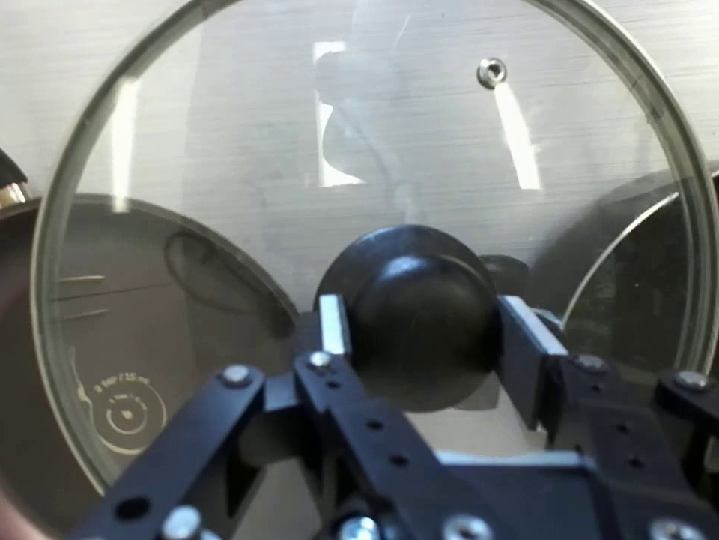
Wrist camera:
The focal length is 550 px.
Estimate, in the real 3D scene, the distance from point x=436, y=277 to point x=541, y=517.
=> About 7.8 centimetres
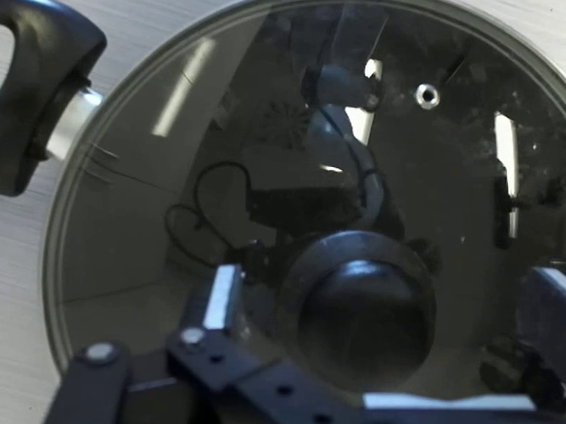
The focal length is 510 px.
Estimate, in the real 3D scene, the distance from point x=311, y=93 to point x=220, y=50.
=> About 4.0 centimetres
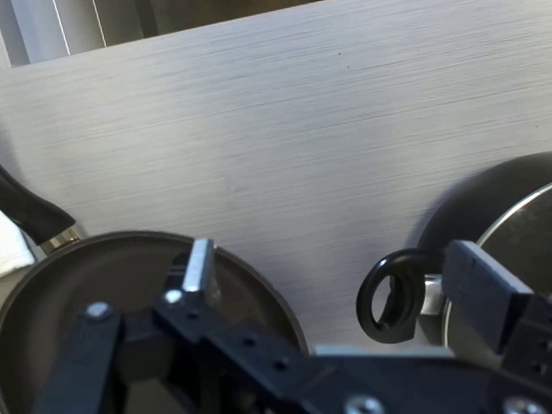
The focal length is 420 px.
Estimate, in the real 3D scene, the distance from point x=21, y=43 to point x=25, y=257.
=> About 21.0 centimetres
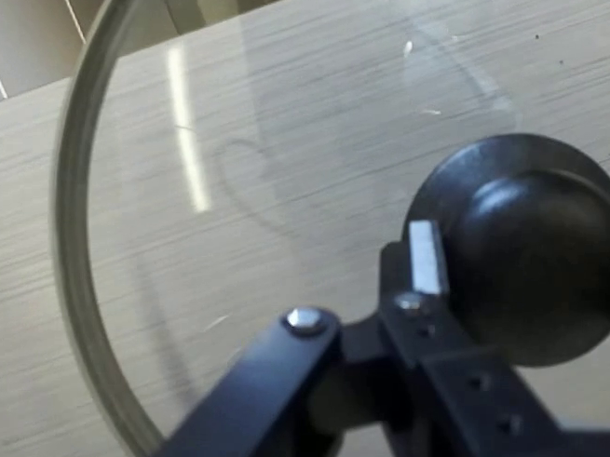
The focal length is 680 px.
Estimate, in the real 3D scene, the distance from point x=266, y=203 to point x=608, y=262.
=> About 17.9 centimetres
